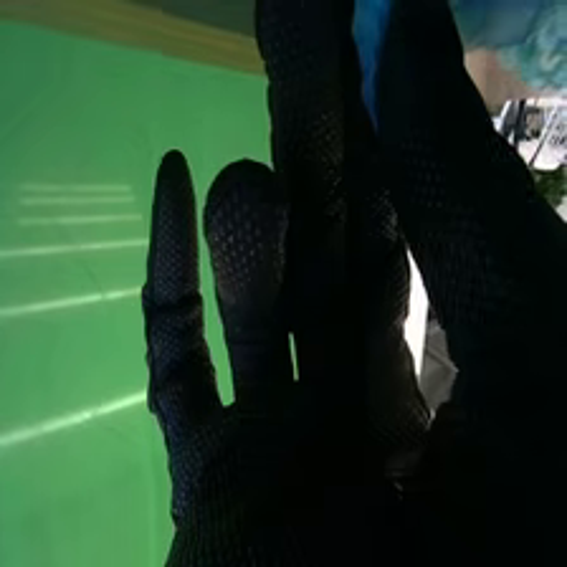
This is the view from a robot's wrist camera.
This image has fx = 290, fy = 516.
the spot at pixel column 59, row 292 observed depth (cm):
62.8
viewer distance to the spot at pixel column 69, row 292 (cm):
63.7
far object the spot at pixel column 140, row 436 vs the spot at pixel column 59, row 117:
spot at pixel column 140, row 436
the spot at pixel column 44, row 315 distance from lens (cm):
62.2
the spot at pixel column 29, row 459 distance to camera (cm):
65.2
